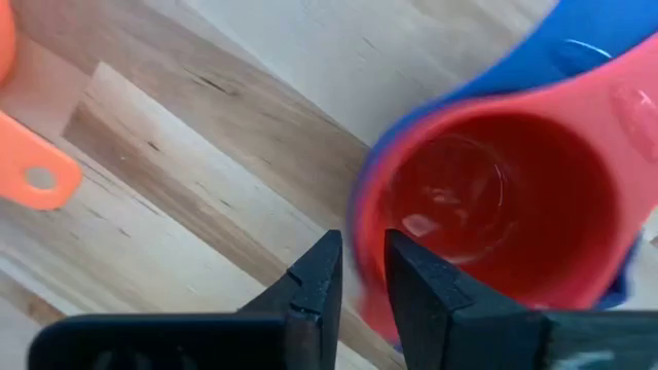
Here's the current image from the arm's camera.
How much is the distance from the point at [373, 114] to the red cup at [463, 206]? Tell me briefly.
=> Close to 0.056 m.
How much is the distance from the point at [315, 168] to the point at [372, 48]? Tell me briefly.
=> Close to 0.058 m.
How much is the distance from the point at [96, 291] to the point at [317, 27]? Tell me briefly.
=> Close to 0.179 m.
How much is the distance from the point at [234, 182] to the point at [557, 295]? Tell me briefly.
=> Close to 0.137 m.
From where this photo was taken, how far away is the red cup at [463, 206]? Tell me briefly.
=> Looks like 0.147 m.
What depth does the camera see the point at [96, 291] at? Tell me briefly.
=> Approximately 0.180 m.
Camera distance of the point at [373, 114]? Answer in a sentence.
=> The camera is 0.147 m from the point at [373, 114].
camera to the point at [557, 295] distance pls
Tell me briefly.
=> Roughly 0.111 m from the viewpoint.
